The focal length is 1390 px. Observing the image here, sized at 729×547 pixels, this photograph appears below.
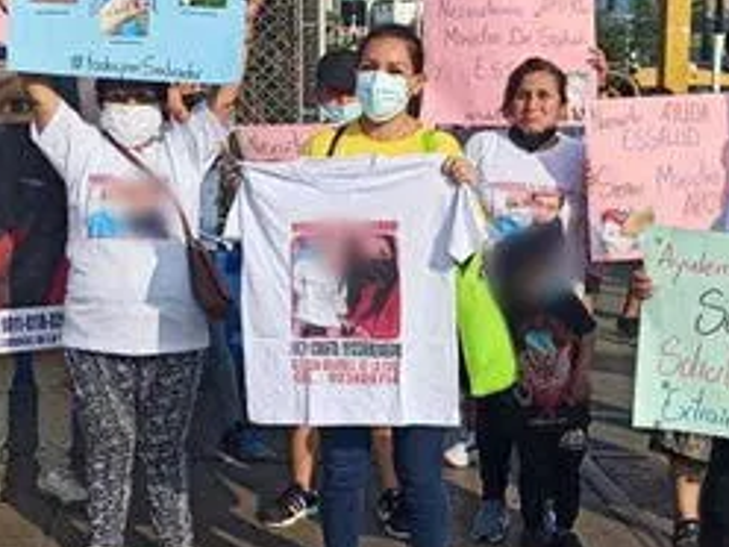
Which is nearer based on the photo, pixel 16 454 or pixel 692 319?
pixel 692 319

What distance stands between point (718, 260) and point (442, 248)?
0.77 metres

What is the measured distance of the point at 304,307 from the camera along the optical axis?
4.13 metres

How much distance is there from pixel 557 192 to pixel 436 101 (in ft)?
3.82

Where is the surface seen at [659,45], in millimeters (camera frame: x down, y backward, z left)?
(-1089, -6657, -1404)

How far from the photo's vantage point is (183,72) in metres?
4.47

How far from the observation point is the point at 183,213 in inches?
177

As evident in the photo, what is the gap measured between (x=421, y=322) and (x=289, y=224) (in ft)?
1.59

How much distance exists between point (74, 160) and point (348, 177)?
951mm

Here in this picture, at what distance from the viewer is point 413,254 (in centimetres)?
406

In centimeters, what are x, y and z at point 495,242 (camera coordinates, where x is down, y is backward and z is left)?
(-10, -454, -42)

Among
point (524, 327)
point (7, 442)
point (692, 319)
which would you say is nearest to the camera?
point (692, 319)

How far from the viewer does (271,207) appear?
4127 millimetres

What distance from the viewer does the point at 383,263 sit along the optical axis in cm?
408

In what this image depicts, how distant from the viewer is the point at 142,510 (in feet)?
17.6

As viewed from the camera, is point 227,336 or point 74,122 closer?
point 74,122

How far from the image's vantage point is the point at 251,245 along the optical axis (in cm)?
417

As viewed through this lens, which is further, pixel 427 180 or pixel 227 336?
pixel 227 336

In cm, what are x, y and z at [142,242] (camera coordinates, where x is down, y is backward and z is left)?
(-10, -441, 71)

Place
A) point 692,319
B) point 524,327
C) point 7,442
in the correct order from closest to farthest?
1. point 692,319
2. point 524,327
3. point 7,442

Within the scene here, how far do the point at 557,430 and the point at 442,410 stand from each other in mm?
909

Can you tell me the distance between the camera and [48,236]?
524 centimetres

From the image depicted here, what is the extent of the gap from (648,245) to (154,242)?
153 centimetres
